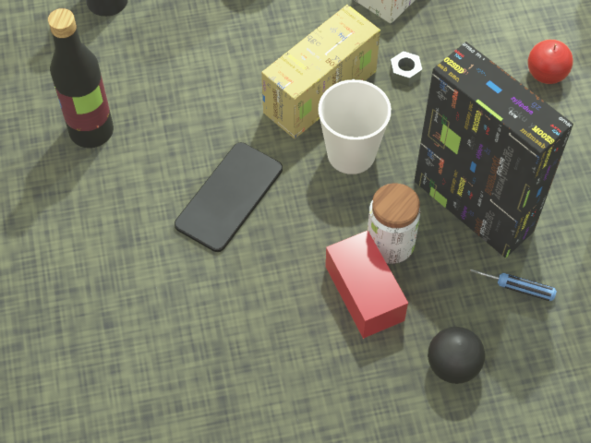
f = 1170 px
Estimate the real-world distance between the box located at (319, 69) and the phone located at (228, 197).
A) 0.2 meters B) 0.7 meters C) 0.4 meters D) 1.3 meters
A)
Could you estimate how far the box located at (319, 69) is from the camera?
A) 1.5 meters B) 5.5 meters C) 2.9 meters
A)
What's the distance from my viewpoint to the block located at (366, 284)?
A) 4.0 meters B) 2.8 meters C) 1.4 meters D) 2.0 meters
C)
Looking at this photo, what's the depth of the phone located at (228, 197)?
A) 1.5 meters B) 6.0 meters C) 3.0 meters
A)
How far does the bottle located at (78, 84) lie from the point of view of this shot?
A) 0.7 meters B) 1.4 meters
B)
